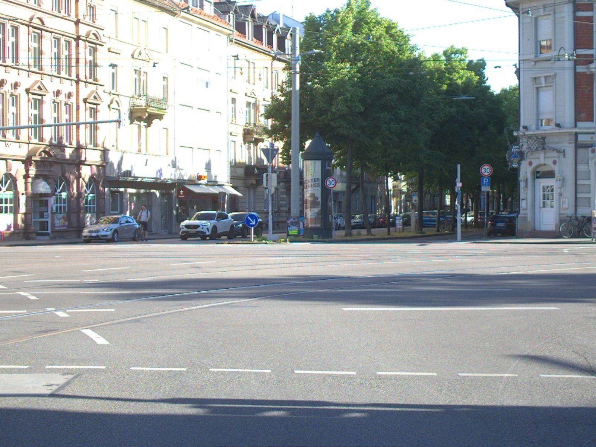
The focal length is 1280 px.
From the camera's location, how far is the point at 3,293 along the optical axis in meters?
19.2

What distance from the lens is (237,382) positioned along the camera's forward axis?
33.5 ft

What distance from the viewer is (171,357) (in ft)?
38.6

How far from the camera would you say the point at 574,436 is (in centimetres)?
827

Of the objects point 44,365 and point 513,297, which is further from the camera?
point 513,297

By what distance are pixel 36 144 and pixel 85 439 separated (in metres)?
61.2

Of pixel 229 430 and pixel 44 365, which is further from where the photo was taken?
pixel 44 365

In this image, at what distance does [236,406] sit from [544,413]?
7.19 feet

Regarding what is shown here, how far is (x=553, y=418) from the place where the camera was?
29.4ft

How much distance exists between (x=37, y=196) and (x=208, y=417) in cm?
6026

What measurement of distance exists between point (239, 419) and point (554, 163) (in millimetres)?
51987

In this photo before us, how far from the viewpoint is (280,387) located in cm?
1010

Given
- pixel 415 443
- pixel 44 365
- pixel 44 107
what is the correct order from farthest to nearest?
pixel 44 107, pixel 44 365, pixel 415 443

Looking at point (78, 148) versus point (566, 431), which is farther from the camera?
point (78, 148)

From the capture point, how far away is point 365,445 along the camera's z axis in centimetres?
785

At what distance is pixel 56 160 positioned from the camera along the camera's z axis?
227 ft

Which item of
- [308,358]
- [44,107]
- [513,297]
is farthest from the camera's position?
[44,107]

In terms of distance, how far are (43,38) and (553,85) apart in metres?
27.3

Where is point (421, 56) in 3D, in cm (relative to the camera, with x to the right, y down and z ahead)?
(680, -912, 7014)

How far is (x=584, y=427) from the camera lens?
8686 mm

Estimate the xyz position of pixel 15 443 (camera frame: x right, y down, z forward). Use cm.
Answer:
(-171, 132, 771)

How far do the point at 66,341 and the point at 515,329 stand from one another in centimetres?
515

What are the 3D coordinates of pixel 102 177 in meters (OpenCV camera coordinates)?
(-11.65, -2.74, 75.97)
